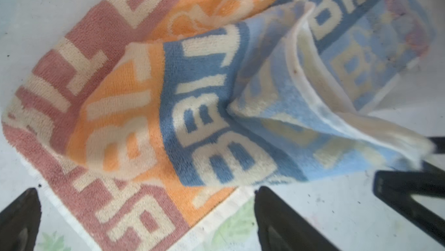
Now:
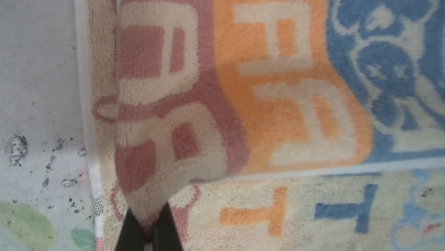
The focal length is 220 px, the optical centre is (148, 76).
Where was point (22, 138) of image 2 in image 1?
out of view
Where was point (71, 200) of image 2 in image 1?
out of view
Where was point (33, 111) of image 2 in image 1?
out of view
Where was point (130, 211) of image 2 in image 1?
on the gripper
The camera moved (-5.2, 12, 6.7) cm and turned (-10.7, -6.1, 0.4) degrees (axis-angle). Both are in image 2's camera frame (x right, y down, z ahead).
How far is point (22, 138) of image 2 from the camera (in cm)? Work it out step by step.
Same point in image 1: out of view, so can't triangulate
Depth ≈ 12.4 cm
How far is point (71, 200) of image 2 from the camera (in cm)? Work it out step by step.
Same point in image 1: out of view, so can't triangulate
Depth ≈ 13.2 cm
